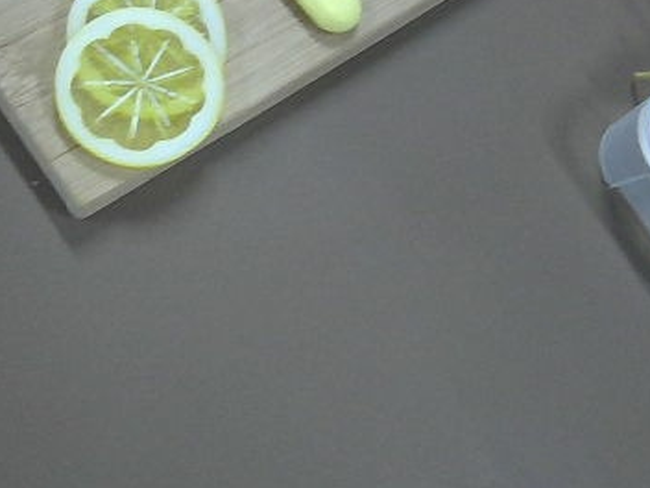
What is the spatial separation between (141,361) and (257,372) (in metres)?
0.043

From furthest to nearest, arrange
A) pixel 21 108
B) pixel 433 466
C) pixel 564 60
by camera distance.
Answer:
pixel 564 60, pixel 433 466, pixel 21 108

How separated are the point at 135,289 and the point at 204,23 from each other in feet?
0.338

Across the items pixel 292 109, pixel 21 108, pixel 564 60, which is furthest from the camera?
pixel 564 60

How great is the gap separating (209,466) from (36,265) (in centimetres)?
9.5

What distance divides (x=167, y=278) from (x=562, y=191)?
0.595 feet

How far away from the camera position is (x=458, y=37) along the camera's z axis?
39.6cm

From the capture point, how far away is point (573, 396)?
1.172 feet

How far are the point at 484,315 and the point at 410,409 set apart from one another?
52 mm

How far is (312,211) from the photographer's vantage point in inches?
13.70

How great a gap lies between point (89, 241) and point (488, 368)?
0.165 metres

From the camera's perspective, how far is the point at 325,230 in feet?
1.140

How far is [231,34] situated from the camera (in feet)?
1.118

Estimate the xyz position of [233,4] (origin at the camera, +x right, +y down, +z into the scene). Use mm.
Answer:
(-37, -97, 345)

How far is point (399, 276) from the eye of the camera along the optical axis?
351 mm

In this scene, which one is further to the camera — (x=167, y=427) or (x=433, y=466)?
(x=433, y=466)

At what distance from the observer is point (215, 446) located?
309 mm

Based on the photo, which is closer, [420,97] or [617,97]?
[420,97]

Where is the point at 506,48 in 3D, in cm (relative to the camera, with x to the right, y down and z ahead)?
(8.6, -9.2, 40.2)

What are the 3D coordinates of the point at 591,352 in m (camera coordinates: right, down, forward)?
(0.113, 0.046, 0.366)

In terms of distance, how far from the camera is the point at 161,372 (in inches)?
12.24

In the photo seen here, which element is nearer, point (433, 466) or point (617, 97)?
point (433, 466)

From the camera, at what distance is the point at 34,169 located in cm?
31.4
